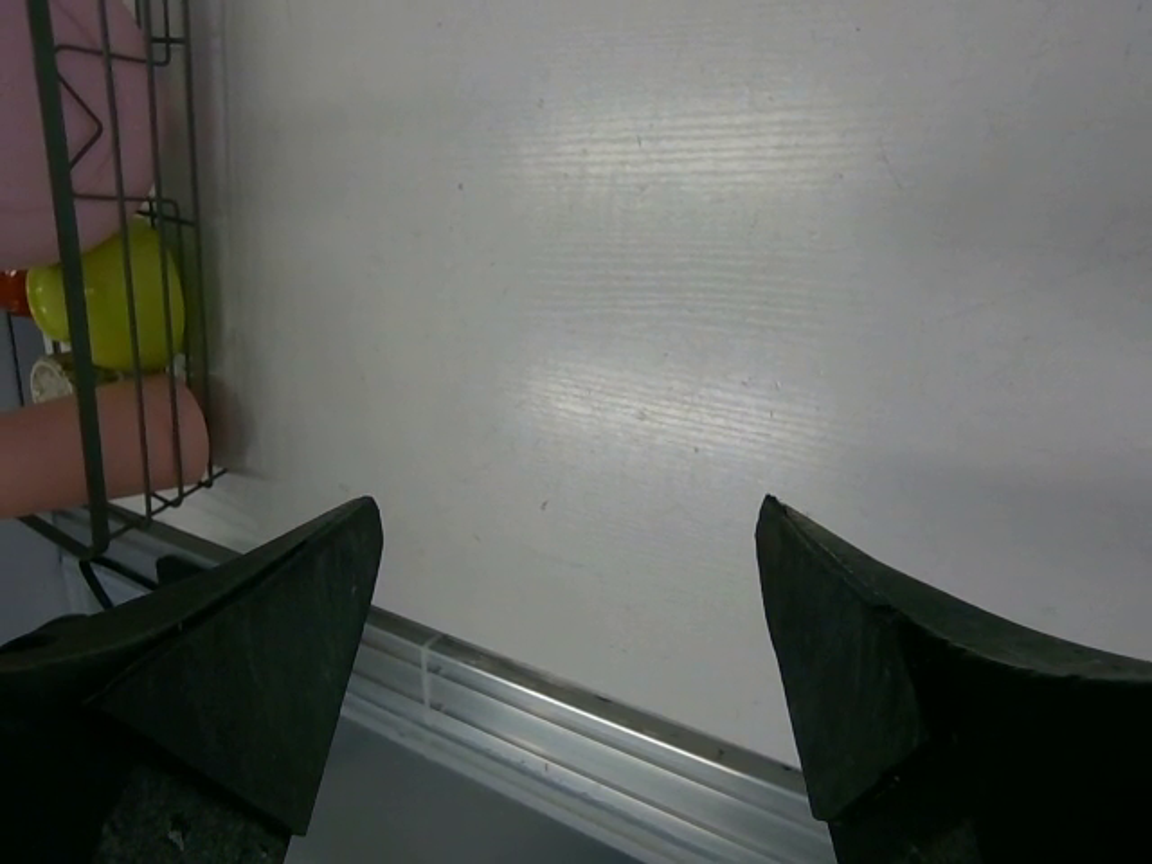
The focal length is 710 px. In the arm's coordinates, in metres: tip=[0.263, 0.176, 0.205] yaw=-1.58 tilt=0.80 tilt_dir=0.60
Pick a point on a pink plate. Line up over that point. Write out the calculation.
Pink plate: pixel (26, 193)
Going straight down, the gripper lands at: (808, 376)
Offset right in the picture ≈ -0.407 m
Offset up in the picture ≈ 0.087 m
Picture right, in the arm's axes = (cos(yaw), sin(yaw)) = (cos(-1.58), sin(-1.58)) = (-0.009, -1.000)
Picture up, in the arm's axes = (-sin(yaw), cos(yaw)) = (1.000, -0.009)
Move = offset right * picture right + offset up * picture up = -0.407 * (-0.009, -1.000) + 0.087 * (1.000, -0.009) = (0.091, 0.406) m
Goal = tip + move = (0.263, 0.176) + (0.091, 0.406) = (0.354, 0.582) m
Length of the move = sqrt(0.091^2 + 0.406^2) = 0.416 m
Lined up before moving (within 0.02 m)? 0.416 >= 0.02, so no
